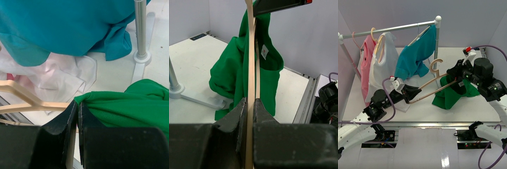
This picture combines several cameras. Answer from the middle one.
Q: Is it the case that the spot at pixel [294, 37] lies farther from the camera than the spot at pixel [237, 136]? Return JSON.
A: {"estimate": true}
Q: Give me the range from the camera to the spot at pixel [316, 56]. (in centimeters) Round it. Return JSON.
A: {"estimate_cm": 70}
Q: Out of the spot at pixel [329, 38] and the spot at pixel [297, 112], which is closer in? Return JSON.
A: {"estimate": "spot at pixel [297, 112]"}
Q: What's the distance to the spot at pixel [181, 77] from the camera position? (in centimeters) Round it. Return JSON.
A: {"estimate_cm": 57}
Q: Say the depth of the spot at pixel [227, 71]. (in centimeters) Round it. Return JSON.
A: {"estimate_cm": 37}
